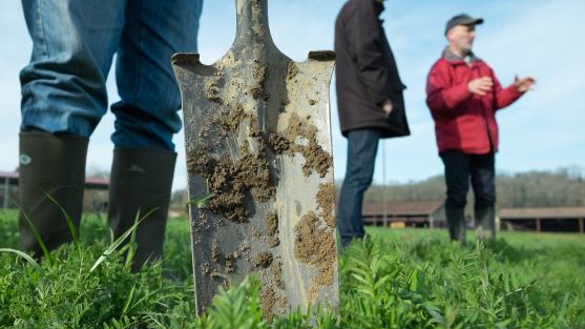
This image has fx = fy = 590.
- Hey, how wide's the person in red jacket at (468, 125)?
(1) 0.30 meters
(2) 0.64 meters
(3) 0.14 meters
- 2
- teleop here, will the green rubber boot at (47, 182) fit between the pads at 0.4 meters open?
(1) No
(2) Yes
- 2
- What's the physical length of the person in red jacket at (468, 125)?
(1) 1.43 meters
(2) 0.78 meters
- 1
- The dark trousers at (356, 182) and the person in red jacket at (468, 125): which one is nearer to the camera?
(1) the dark trousers
(2) the person in red jacket
- 1
